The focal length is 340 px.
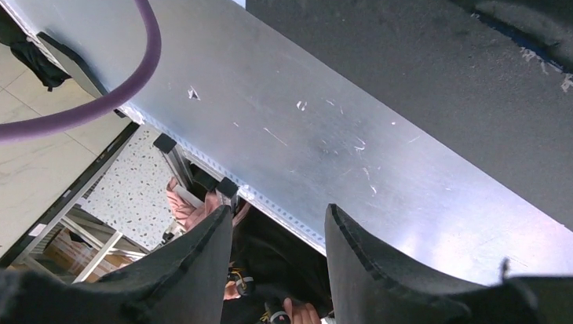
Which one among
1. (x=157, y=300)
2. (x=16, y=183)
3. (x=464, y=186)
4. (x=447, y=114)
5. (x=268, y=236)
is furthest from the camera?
(x=16, y=183)

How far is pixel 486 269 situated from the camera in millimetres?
263

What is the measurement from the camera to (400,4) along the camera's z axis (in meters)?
0.126

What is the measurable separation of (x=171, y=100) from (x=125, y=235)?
2052 mm

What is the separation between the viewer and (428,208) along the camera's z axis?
0.238m

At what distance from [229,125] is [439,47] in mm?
234

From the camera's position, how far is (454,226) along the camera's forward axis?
0.778ft

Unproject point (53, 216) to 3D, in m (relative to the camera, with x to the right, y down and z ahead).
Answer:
(-1.460, 0.345, 2.084)

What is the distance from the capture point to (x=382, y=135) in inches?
7.90

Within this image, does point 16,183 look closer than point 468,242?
No

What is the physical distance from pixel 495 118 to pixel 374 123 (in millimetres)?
66

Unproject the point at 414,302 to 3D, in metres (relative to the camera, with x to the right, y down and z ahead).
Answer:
(0.019, 0.021, 0.049)

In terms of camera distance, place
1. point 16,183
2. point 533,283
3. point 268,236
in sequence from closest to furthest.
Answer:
point 533,283 < point 268,236 < point 16,183

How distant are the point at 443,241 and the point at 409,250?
6.0 cm

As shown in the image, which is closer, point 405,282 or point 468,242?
point 405,282

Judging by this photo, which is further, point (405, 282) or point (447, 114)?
point (447, 114)

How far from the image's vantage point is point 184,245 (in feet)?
0.308

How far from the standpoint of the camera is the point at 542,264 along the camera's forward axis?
212 millimetres

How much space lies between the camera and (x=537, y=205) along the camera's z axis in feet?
0.560

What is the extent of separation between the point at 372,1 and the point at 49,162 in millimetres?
2519

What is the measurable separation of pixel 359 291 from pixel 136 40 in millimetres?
308

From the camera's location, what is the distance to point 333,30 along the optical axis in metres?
0.155

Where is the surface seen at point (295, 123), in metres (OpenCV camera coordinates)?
(0.007, -0.028, 0.251)
